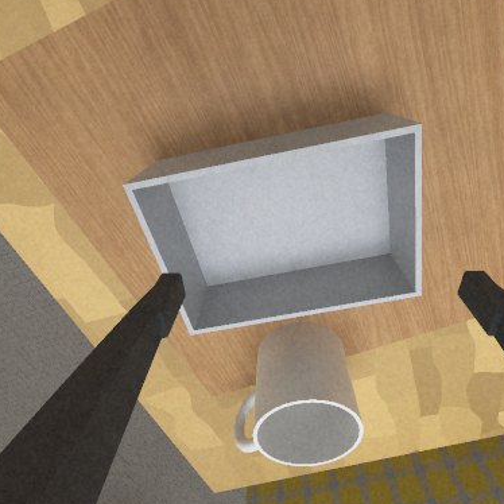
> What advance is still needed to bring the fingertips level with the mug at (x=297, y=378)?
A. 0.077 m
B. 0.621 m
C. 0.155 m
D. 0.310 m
A
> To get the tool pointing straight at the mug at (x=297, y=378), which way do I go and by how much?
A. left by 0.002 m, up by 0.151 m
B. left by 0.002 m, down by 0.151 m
B
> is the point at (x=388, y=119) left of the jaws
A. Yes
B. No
B
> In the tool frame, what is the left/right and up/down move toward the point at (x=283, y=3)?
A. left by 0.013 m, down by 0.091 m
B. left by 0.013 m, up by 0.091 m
B
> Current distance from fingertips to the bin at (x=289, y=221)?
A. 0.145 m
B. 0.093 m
A
